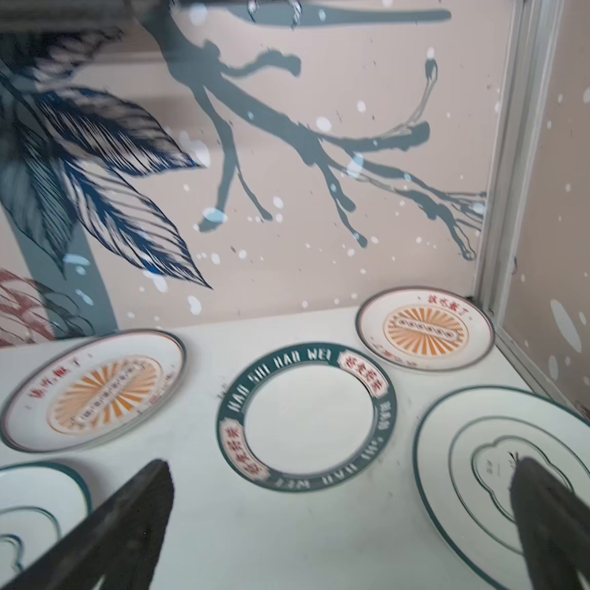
Query: How far ahead of your fingertips is the white sunburst plate seen at x=100, y=388, counting only the way the gripper faces?
a. 9.5 inches
b. 18.4 inches
c. 35.7 inches
d. 4.9 inches
Result: a
Query: Do you need to move left to be aligned with the white sunburst plate seen at x=100, y=388?
a. No
b. Yes
Result: b
